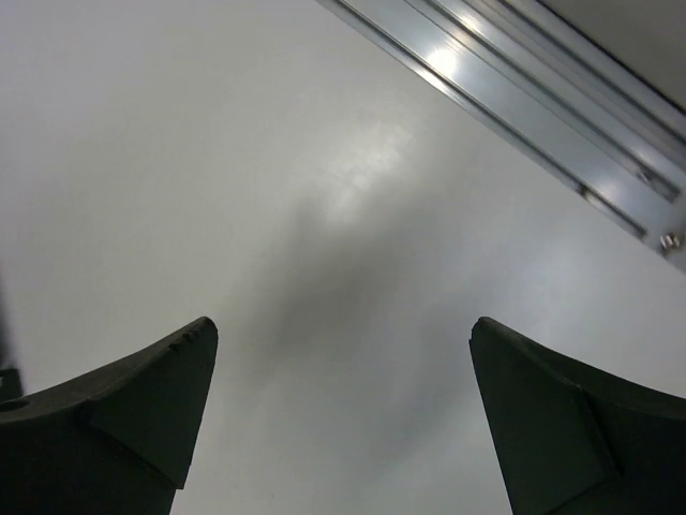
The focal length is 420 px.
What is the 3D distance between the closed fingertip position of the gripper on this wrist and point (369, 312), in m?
0.101

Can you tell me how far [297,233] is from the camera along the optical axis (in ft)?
0.801

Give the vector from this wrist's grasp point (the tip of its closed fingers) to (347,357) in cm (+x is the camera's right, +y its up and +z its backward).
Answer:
(0.2, -3.5, -10.5)

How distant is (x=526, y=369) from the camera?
10.3cm

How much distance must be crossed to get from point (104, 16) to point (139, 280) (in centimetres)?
15.2

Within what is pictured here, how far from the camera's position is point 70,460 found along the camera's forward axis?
0.228 ft

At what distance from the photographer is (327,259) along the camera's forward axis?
0.804 ft

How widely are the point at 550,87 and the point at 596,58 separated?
1.25 inches

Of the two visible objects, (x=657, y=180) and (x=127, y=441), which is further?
(x=657, y=180)

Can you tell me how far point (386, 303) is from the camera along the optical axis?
24.7 cm

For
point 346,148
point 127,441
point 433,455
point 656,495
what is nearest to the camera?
point 656,495

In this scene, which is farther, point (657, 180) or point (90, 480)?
point (657, 180)

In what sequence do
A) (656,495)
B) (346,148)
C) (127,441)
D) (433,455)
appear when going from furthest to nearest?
1. (433,455)
2. (346,148)
3. (127,441)
4. (656,495)

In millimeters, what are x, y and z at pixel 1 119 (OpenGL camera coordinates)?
(-204, 83, -246)

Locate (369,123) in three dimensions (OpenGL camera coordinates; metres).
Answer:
(0.012, 0.075, -0.233)

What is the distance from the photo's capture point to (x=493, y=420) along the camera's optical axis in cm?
12.6

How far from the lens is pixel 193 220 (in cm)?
24.7

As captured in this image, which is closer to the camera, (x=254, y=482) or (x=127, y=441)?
(x=127, y=441)

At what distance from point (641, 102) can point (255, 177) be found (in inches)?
9.07

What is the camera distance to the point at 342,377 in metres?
0.255

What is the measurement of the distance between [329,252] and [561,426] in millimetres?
172

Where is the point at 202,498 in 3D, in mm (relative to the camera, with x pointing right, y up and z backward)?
(-96, -155, -273)

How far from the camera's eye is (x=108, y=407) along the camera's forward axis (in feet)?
0.266

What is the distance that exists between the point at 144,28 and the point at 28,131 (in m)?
0.092

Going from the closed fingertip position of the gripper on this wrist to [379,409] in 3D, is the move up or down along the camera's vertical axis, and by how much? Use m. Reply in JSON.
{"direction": "down", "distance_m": 0.067}

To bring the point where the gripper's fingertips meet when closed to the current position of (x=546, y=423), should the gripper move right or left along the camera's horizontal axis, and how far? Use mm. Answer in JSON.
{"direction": "right", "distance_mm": 46}

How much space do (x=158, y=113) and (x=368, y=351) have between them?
0.185 meters
